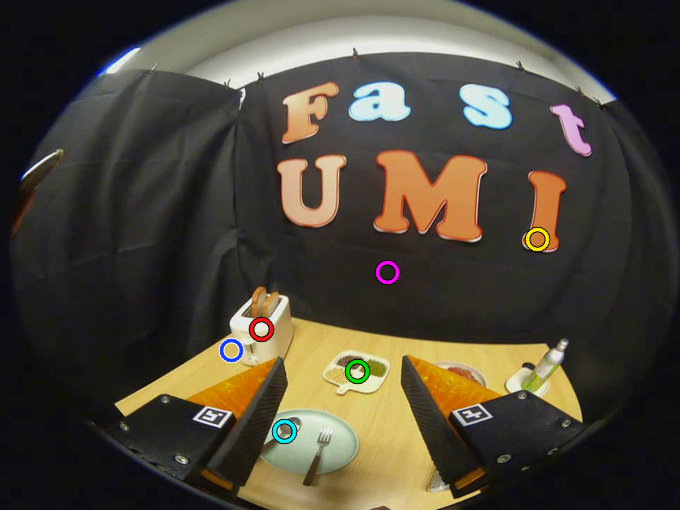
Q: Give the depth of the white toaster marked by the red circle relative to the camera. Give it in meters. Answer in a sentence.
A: The white toaster marked by the red circle sits 0.528 m from the camera.
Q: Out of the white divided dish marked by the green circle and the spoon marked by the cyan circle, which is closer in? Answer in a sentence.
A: Between the white divided dish marked by the green circle and the spoon marked by the cyan circle, the lens is nearest to the spoon.
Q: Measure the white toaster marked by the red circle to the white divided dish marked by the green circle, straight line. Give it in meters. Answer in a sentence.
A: The direct distance between the white toaster marked by the red circle and the white divided dish marked by the green circle works out to 0.293 m.
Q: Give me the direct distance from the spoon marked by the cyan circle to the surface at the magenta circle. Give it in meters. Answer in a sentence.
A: The direct distance between the spoon marked by the cyan circle and the surface at the magenta circle works out to 0.668 m.
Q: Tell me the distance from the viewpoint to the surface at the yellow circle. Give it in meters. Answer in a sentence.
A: Measured from the camera, the surface at the yellow circle is 0.571 m away.
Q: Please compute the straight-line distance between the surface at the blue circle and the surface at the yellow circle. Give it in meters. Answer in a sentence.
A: The distance of the surface at the blue circle from the surface at the yellow circle is about 1.105 m.
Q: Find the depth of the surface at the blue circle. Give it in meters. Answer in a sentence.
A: Measured from the camera, the surface at the blue circle is 0.640 m away.
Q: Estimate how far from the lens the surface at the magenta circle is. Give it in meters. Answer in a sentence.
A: The distance from the camera to the surface at the magenta circle is 0.826 m.
